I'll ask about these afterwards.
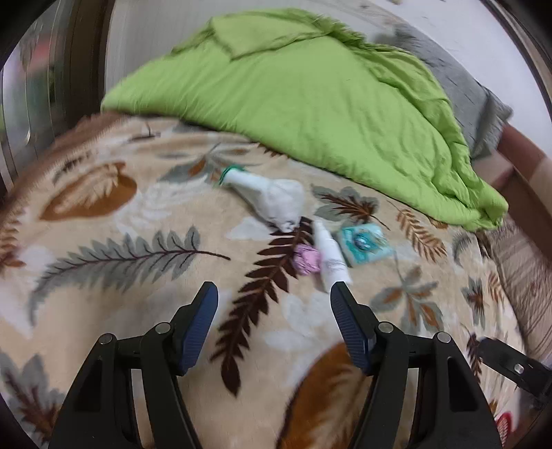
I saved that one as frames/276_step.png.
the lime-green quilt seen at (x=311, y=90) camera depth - 0.384 metres
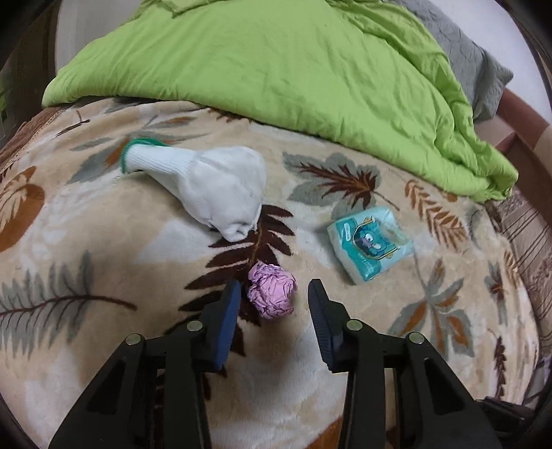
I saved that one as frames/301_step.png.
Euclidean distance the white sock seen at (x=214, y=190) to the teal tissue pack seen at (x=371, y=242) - 0.125 metres
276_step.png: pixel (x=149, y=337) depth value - 0.066 metres
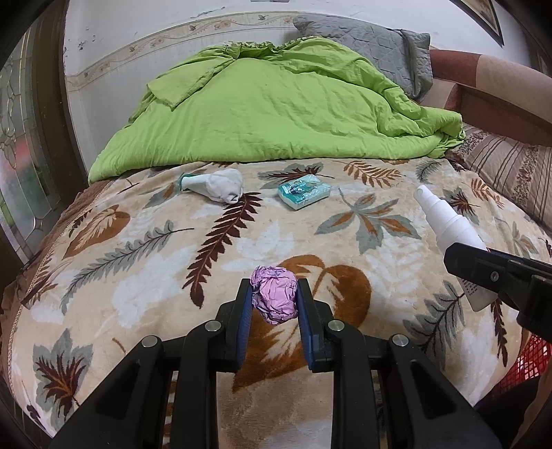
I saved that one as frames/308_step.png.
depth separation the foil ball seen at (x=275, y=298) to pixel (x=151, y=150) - 0.354 metres
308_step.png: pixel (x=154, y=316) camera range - 0.173 metres
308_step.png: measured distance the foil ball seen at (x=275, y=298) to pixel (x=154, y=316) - 0.147 metres
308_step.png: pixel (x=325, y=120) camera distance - 0.535 metres
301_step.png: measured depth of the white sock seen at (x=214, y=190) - 0.117 metres
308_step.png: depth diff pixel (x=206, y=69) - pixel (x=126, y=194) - 0.095 metres
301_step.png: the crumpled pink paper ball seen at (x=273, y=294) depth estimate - 0.114 metres
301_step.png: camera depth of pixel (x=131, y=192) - 0.132 metres
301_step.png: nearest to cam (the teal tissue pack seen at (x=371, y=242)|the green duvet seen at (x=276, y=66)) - the teal tissue pack
